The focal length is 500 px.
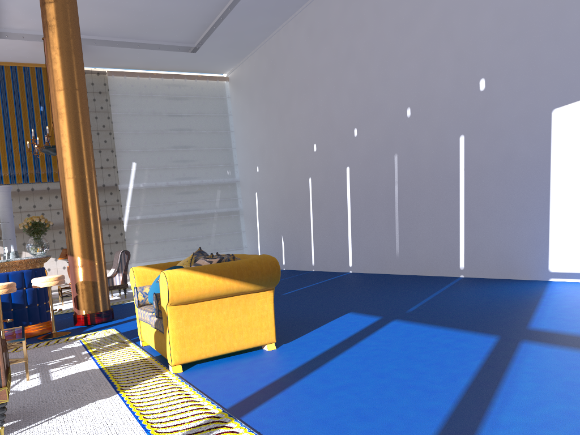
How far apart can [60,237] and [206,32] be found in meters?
6.29

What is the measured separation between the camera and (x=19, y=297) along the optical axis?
6.59 metres

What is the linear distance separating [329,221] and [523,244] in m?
4.81

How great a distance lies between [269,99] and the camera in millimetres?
12851

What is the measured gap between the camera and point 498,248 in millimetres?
7134

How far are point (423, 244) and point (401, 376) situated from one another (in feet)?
17.6

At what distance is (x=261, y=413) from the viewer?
2932 millimetres

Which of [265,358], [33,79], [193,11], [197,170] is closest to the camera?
[265,358]

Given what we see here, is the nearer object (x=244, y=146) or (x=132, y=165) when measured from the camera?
(x=132, y=165)

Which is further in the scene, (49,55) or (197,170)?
(197,170)

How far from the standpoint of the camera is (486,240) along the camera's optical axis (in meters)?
7.30

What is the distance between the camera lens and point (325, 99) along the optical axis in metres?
10.6

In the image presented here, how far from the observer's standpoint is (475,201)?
7.41 meters

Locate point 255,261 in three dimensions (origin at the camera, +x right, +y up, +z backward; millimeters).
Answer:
(-385, -329, -4294)

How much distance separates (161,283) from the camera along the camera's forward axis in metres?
3.99

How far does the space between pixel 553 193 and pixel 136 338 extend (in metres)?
5.37

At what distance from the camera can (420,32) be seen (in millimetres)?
8051

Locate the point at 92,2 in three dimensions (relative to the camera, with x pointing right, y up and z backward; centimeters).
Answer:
(-424, 449, -1023)

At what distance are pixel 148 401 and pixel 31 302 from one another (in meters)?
4.22

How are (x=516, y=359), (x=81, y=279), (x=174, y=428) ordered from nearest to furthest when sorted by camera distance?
(x=174, y=428) < (x=516, y=359) < (x=81, y=279)

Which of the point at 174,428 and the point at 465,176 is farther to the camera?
the point at 465,176

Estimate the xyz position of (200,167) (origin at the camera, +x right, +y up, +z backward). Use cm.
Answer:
(-288, 160, -1446)

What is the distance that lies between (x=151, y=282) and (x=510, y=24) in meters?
5.59
